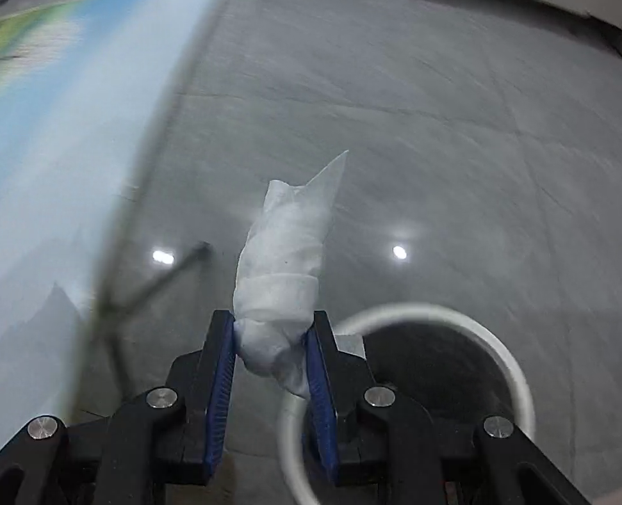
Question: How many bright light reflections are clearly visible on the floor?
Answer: Two reflections

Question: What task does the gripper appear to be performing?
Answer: It appears to be disposing of a crumpled white tissue in a waste bin.

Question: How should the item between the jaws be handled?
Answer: It should be held with gentle but steady pressure, as it is soft and could tear or slip.

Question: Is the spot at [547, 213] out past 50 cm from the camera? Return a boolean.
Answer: true

